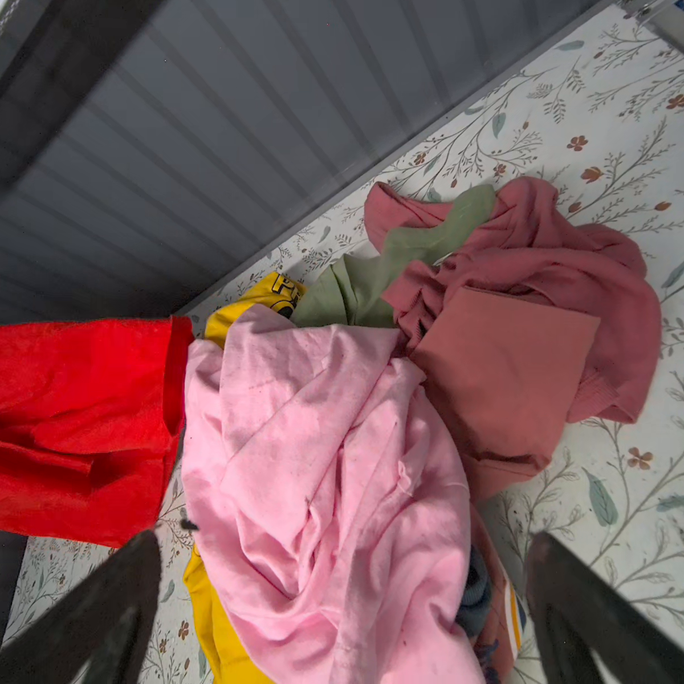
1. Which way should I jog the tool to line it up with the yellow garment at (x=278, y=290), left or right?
Left
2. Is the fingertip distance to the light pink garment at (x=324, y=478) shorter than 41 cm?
Yes
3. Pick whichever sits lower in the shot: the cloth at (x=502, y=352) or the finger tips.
The finger tips
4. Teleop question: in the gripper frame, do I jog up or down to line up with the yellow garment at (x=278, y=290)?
Down
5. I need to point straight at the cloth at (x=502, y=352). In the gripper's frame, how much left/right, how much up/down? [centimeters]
11.0 cm to the right and 4.0 cm down
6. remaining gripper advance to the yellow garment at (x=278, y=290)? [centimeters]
Approximately 33.8 cm
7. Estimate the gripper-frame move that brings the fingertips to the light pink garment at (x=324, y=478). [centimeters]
1.1 cm to the left, 11.2 cm down and 13.0 cm forward
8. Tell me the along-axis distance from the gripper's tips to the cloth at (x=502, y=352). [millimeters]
Approximately 163 mm
